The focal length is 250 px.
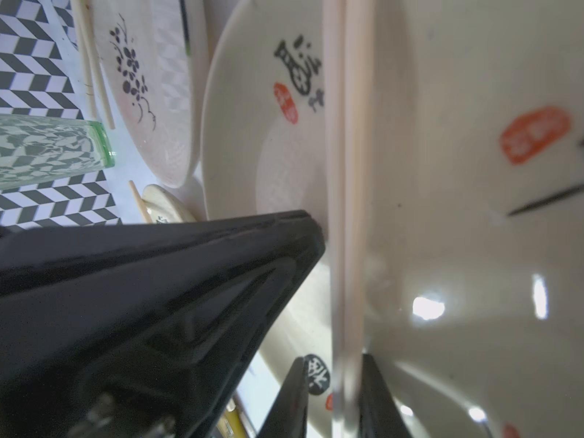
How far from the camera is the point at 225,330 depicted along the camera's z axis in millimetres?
89

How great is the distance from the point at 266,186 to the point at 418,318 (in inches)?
2.83

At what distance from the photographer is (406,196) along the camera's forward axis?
0.204 ft

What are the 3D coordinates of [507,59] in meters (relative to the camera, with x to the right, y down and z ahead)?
(0.039, -0.027, 0.041)

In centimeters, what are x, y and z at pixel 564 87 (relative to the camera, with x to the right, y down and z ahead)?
(4.6, -2.1, 3.7)

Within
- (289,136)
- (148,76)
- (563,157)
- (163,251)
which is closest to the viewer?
(563,157)

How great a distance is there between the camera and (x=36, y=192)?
49.5 centimetres

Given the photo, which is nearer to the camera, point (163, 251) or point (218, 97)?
point (163, 251)

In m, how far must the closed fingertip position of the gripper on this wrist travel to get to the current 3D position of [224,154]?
0.091

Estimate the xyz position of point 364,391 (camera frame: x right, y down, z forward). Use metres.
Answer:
(0.023, 0.050, 0.071)

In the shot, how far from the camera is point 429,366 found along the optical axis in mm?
70

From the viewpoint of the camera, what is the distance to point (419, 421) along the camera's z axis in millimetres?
78

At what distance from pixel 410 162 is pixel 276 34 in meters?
0.051

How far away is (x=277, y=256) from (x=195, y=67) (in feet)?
0.297

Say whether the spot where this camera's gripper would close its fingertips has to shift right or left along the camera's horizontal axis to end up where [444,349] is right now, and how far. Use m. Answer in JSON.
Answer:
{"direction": "right", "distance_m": 0.032}

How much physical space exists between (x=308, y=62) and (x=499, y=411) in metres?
0.103

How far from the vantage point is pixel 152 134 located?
7.25 inches

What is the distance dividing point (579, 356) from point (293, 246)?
0.241ft

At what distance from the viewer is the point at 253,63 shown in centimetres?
8.3

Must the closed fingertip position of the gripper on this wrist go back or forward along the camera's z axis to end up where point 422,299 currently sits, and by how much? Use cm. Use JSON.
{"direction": "back", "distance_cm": 2.6}

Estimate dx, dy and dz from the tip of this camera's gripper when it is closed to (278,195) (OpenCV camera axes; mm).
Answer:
(-17, -63, 8)

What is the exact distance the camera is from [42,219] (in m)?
0.502

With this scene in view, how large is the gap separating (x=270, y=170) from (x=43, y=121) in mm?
393

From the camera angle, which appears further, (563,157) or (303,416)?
(303,416)

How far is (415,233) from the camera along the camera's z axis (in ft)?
0.207

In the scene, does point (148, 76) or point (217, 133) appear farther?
point (148, 76)

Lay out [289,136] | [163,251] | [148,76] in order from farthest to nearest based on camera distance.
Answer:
[148,76], [289,136], [163,251]
